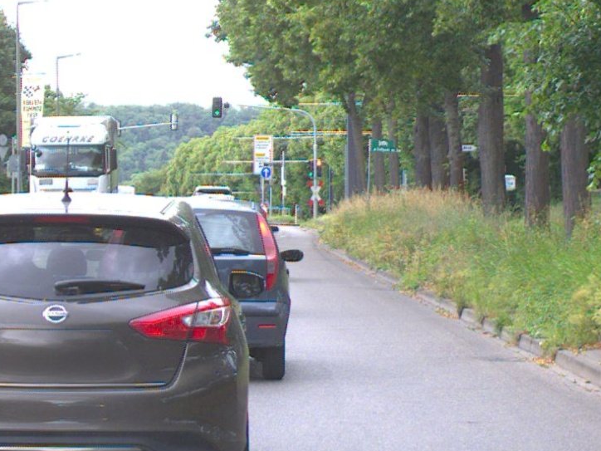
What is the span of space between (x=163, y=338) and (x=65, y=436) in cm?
61

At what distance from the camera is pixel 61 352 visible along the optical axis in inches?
491

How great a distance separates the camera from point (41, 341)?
12.5 m

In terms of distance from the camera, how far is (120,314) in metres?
12.6

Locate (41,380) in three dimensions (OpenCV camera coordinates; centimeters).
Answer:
(-114, 68, 1253)

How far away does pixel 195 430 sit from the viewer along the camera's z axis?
41.0 feet

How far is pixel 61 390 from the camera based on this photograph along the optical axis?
12536 millimetres

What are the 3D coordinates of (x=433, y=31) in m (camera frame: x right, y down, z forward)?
(2.82, -4.07, 60.26)

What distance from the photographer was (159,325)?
1262 cm

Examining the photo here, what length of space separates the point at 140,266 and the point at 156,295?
0.18m

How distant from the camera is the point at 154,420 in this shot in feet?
40.7

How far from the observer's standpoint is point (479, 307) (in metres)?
36.6

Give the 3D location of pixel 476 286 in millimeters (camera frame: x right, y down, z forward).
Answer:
(2448, 856, 39721)

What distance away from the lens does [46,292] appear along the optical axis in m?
12.7

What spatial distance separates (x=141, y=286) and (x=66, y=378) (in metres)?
0.53
